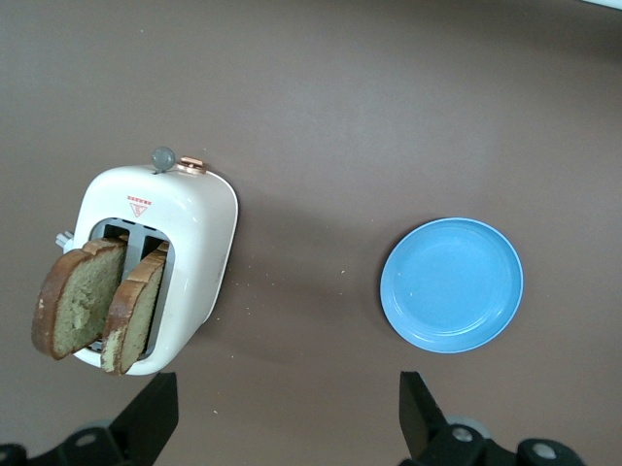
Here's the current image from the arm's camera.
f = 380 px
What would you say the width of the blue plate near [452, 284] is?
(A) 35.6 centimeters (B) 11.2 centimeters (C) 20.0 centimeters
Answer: C
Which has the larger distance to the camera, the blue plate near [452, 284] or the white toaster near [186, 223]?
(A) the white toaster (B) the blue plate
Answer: B
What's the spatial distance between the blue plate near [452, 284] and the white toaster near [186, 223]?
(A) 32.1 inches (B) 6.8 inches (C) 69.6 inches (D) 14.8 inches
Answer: D
